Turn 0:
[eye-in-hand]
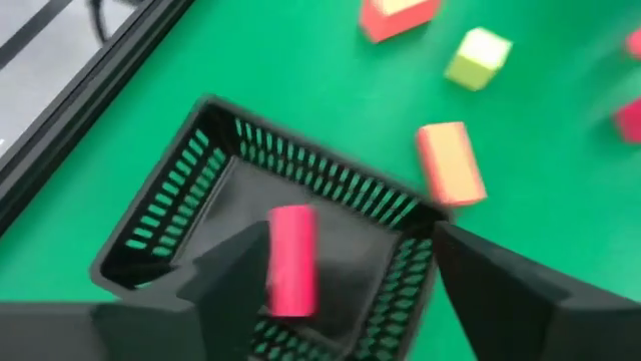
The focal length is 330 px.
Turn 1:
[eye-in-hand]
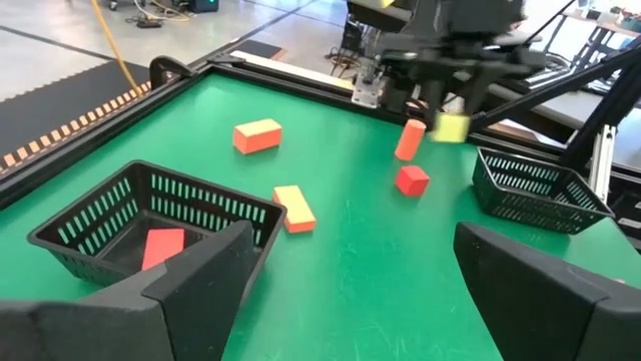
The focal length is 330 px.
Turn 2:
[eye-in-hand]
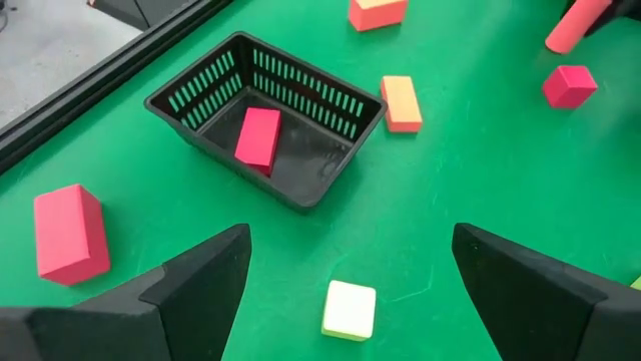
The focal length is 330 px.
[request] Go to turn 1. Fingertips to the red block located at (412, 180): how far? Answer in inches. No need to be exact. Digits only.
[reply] 13
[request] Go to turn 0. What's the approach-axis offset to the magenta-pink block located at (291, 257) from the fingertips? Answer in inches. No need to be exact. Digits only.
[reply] 3
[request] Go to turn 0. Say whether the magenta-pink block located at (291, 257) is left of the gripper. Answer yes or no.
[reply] yes
